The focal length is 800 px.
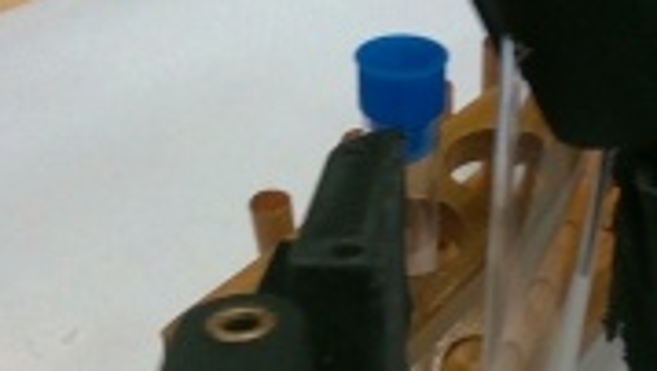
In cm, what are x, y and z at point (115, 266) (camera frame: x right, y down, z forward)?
(-6.9, 2.7, 27.7)

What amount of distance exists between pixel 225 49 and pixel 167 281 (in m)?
0.143

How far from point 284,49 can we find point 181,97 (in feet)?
0.180

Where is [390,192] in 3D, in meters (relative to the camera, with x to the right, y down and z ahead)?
(0.007, 0.001, 0.092)

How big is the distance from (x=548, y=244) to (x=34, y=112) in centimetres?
29.0

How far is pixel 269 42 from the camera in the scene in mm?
379

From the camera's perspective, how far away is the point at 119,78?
362mm

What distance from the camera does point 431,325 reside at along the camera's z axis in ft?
0.448

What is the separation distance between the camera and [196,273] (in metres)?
0.272

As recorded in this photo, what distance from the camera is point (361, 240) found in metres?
0.079

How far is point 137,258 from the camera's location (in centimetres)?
27.9

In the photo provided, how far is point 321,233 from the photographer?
82mm

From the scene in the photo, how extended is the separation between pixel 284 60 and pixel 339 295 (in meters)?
0.300

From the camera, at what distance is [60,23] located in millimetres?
402

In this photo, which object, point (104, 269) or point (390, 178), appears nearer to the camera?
point (390, 178)

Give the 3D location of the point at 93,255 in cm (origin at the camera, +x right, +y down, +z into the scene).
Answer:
(-7.7, 2.3, 28.1)

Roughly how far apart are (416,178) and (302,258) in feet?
0.225

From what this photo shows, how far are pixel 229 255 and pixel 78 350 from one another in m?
0.055

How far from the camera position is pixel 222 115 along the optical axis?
33.8 centimetres
